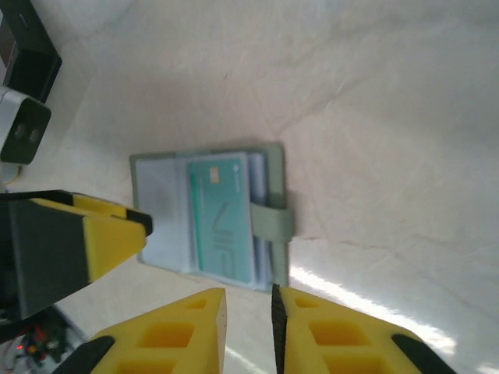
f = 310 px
Horizontal alignment with the teal credit card at (219, 178) requires moving which way, left or right?
=> Left
how far ahead along the gripper direction is the teal credit card at (219, 178)
[cm] Roughly is fine.
=> 13 centimeters
